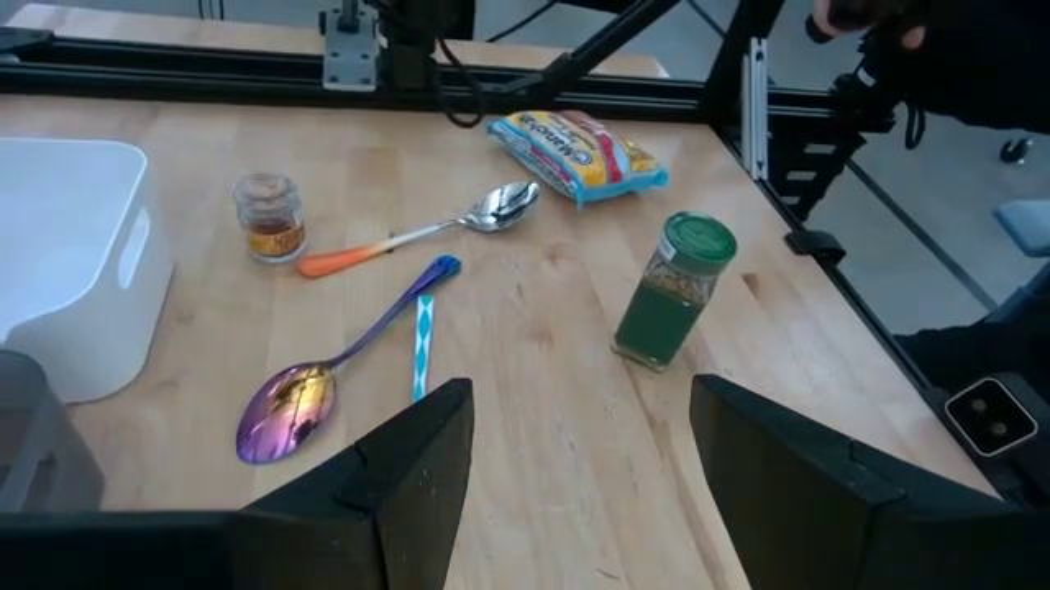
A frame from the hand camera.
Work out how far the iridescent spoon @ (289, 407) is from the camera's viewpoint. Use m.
0.298 metres, roughly.
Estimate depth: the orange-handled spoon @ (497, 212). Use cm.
Roughly 43.9 centimetres from the viewpoint.
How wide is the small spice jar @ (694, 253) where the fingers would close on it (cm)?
Maybe 4.1 centimetres.
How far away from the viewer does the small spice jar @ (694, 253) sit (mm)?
Somewhere near 303 millimetres.
